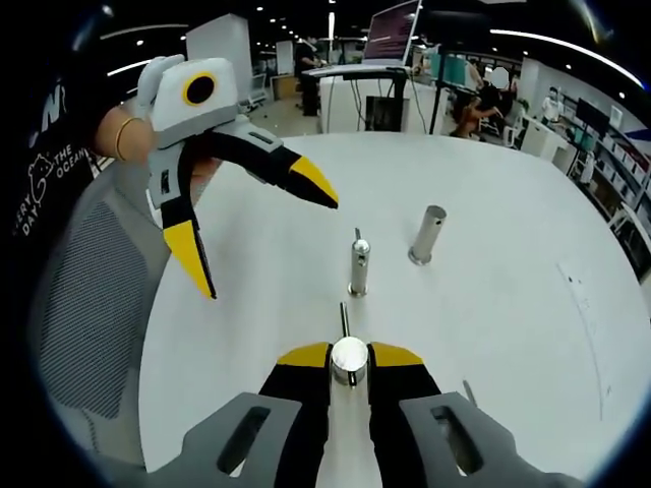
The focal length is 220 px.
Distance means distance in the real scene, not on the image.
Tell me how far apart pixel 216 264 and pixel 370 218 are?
19.8 cm

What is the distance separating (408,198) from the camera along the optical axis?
0.967 feet

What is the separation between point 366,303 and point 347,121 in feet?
6.309

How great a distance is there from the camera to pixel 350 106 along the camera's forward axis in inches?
62.55

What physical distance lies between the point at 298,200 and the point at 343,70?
1.219 feet

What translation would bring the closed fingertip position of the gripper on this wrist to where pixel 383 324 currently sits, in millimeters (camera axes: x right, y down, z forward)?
(35, 5, 53)

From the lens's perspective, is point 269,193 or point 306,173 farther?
point 269,193

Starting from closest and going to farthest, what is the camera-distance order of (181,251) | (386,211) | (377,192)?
1. (181,251)
2. (386,211)
3. (377,192)

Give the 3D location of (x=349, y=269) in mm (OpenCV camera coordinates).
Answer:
(11, 22, 218)

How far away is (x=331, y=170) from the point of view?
0.350 metres

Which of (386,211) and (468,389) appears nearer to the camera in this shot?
(468,389)

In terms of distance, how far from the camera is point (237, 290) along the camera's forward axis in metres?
0.203

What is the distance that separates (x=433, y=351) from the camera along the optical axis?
159 millimetres

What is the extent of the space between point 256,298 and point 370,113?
2170mm

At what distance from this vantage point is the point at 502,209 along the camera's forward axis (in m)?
0.284

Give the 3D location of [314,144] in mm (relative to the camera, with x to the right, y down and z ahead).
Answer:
(-52, -225, 430)

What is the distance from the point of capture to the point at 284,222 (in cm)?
26.8

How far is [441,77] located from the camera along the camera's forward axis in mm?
1114

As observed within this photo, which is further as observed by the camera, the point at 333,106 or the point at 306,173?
the point at 333,106

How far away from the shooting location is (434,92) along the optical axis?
1.374m

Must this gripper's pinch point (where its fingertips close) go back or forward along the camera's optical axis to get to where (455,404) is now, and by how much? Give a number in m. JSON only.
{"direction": "back", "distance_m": 0.080}

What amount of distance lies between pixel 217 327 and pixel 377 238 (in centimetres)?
19.8

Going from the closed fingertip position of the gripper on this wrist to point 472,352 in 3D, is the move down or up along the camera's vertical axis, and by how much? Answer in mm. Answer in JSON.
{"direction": "down", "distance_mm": 33}

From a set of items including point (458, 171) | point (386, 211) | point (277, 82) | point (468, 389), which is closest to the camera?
point (468, 389)

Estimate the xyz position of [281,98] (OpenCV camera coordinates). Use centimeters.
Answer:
(-126.7, -330.2, 378.4)

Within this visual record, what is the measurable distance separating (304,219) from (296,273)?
8.3 cm

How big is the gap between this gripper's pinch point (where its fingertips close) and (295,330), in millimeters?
67
